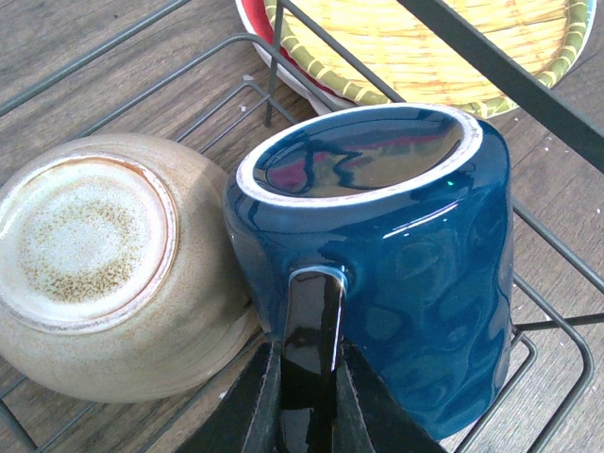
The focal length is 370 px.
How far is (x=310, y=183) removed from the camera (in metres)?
0.107

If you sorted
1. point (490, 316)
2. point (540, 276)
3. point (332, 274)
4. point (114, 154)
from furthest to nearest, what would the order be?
point (540, 276), point (114, 154), point (490, 316), point (332, 274)

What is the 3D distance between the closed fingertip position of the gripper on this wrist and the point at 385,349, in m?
0.020

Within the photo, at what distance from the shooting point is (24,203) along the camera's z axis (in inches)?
4.58

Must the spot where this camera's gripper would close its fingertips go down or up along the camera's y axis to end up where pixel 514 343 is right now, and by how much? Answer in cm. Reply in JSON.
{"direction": "down", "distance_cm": 1.9}

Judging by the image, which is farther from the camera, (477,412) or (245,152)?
(245,152)

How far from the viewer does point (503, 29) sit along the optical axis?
0.207 meters

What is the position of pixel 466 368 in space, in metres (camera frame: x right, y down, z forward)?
(0.045, 0.039, 0.104)

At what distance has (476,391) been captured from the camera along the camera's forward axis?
110 mm

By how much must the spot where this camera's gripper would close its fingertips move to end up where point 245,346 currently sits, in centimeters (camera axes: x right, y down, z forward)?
(-3.1, 2.5, 9.4)

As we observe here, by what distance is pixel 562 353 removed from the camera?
0.660 feet

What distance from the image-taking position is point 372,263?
8.3 cm

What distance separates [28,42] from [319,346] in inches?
11.00

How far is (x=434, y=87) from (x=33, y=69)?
0.242 metres

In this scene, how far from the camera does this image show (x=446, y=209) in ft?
0.266

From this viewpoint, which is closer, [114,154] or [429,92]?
[114,154]

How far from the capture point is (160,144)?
5.39 inches

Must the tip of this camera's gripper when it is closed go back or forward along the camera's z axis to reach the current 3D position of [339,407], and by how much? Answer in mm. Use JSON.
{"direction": "back", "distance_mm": 33}

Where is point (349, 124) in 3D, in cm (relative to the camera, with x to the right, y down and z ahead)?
(1.5, -3.6, 12.5)

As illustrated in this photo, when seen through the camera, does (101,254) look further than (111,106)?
No

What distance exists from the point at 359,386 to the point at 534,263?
195 millimetres

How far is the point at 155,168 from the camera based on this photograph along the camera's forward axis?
12.4 cm

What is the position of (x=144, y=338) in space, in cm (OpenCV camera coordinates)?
(-5.0, 3.4, 11.4)

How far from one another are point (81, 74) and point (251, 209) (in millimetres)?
208

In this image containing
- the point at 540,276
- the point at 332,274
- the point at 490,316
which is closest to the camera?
the point at 332,274

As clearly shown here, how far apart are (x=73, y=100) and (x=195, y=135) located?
79 millimetres

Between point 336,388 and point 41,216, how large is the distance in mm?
107
